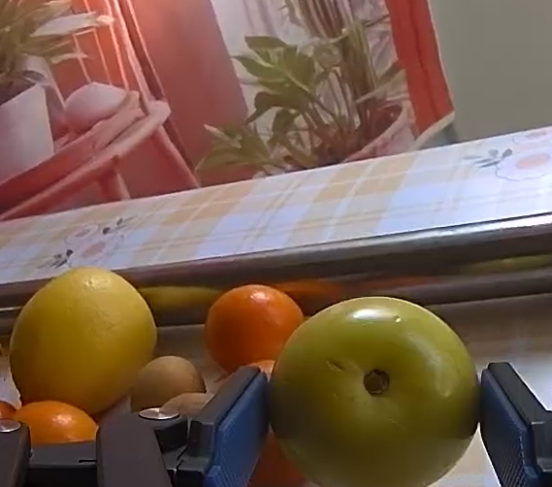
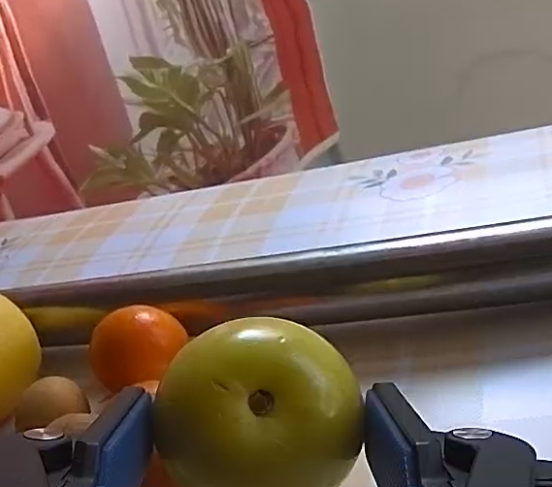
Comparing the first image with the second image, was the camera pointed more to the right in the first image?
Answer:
no
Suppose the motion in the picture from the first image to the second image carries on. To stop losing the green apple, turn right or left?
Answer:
left
